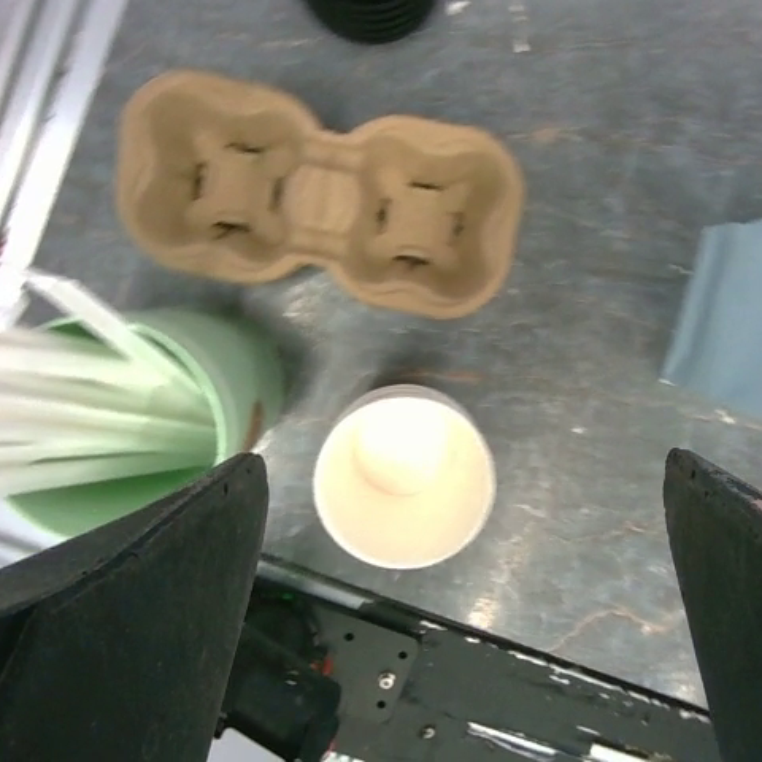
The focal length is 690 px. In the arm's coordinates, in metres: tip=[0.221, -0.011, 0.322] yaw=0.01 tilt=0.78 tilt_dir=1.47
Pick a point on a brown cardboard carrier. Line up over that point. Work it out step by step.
Brown cardboard carrier: at (256, 194)
Going straight down, the gripper lands at: (417, 361)
Gap right in the picture ≈ -0.095 m
Gap up in the picture ≈ 0.104 m
Picture right, in the arm's axes = (cos(yaw), sin(yaw)) = (cos(0.01), sin(0.01)) = (1.000, 0.010)
Picture up, in the arm's axes = (-sin(yaw), cos(yaw)) = (-0.010, 1.000)
Move = gap right × picture right + gap up × picture up = -0.095 × (1.000, 0.010) + 0.104 × (-0.010, 1.000) = (-0.096, 0.103) m
Goal = tip + move = (0.221, -0.011) + (-0.096, 0.103) = (0.125, 0.092) m
Length of the move = √((-0.096)² + 0.103²) = 0.141 m
Lined up already (within 0.02 m)? 0.141 ≥ 0.02, so no
